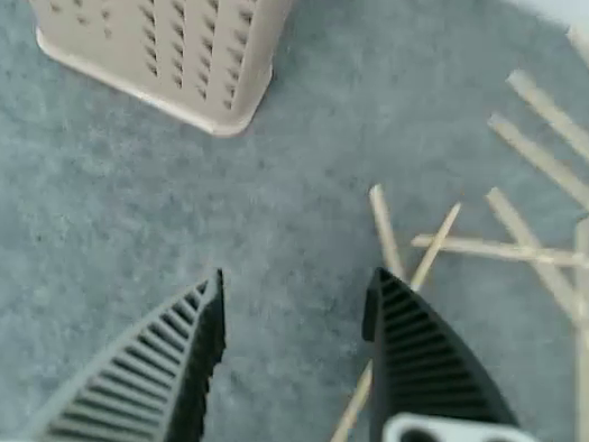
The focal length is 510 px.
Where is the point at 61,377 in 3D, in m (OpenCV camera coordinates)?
(-0.121, 0.081, 0.262)

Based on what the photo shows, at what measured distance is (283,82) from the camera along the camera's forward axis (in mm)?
354

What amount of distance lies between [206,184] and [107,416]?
0.787 feet

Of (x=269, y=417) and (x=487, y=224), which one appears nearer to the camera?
(x=269, y=417)

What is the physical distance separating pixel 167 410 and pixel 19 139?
10.70 inches

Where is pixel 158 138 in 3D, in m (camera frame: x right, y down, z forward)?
(-0.086, -0.052, 0.320)

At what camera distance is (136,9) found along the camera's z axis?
0.254 meters

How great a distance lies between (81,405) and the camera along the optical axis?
0.086 meters

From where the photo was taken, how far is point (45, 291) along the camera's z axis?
0.276 metres

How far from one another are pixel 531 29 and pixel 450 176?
163mm

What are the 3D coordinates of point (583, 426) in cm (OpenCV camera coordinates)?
(17.2, 12.2, 30.7)

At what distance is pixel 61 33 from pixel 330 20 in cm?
18.9

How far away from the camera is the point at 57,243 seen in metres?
0.285

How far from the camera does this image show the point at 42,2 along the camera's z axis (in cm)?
27.9

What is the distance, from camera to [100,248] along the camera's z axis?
28.9 cm

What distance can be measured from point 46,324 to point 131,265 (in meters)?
0.053

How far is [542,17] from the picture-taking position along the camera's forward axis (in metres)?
0.423

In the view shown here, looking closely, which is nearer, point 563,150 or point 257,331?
point 257,331

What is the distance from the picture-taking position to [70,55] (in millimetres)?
320

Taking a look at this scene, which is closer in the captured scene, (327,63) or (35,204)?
(35,204)

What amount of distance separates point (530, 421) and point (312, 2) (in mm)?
319
